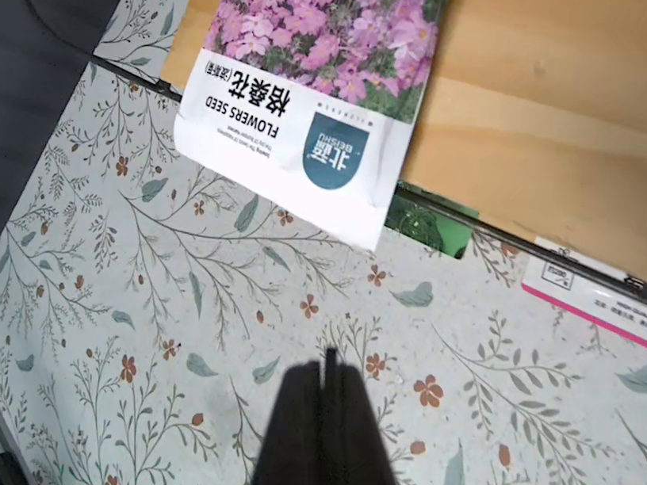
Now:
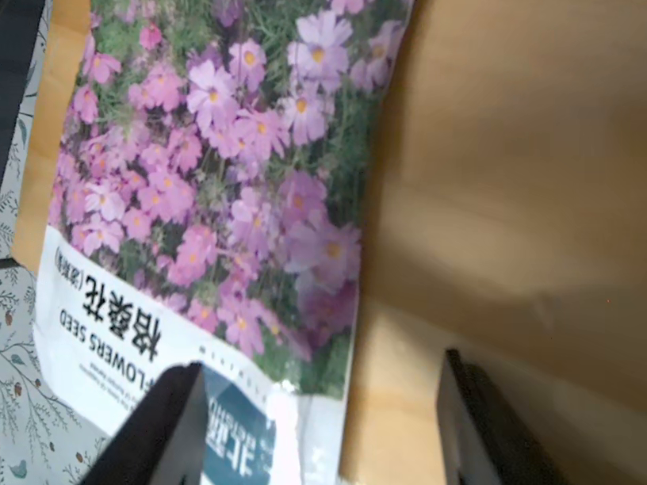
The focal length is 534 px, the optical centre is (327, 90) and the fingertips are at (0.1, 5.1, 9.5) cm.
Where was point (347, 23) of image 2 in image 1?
out of view
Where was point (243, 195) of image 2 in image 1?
[363, 14]
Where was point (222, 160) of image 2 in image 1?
out of view
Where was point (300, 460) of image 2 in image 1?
[379, 157]
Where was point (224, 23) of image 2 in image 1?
out of view
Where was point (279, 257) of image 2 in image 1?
[385, 42]
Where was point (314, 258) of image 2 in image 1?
[410, 38]
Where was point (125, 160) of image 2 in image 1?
[277, 1]
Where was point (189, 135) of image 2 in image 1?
out of view
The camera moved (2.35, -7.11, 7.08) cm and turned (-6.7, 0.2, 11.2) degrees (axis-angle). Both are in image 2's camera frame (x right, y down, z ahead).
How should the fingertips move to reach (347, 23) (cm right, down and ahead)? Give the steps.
Match in image 1: out of view, so can't triangulate
Depth ≈ 10.3 cm
Right of the camera = (x - centre x) × depth / focal length = (347 - 327) × 10.3 / 534 = 0.4 cm
Down from the camera = (y - centre y) × depth / focal length = (23 - 90) × 10.3 / 534 = -1.3 cm
Offset = (right, down, depth) - fingertips = (0.4, -1.3, 10.3) - (0.1, 5.1, 9.5) = (0.3, -6.4, 0.8) cm
Between the fingers? no
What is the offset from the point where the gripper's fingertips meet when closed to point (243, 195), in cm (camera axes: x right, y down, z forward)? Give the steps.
Match in image 1: (363, 14)
Lens distortion: small
Corrected for the turn = (363, 14) rotated by (6.7, -0.2, -11.2) degrees = (340, -56)
Disparity in y = -56 - 195 = -251 px
Pixels from centre = -56 - 90 = -146 px
Depth = (focal length × move down - pixels from centre × move ahead) / disparity = (534 × (-7.11) - (-146) × 7.08) / (-251) = (-3796.74 - (-1033.68)) / (-251) = -2763.06 / (-251) = 11.0 cm
Right of the camera ≈ -1.7 cm
Down from the camera ≈ 2.0 cm
Offset = (right, down, depth) - fingertips = (-1.7, 2.0, 11.0) - (0.1, 5.1, 9.5) = (-1.8, -3.1, 1.5) cm
Between the fingers? no
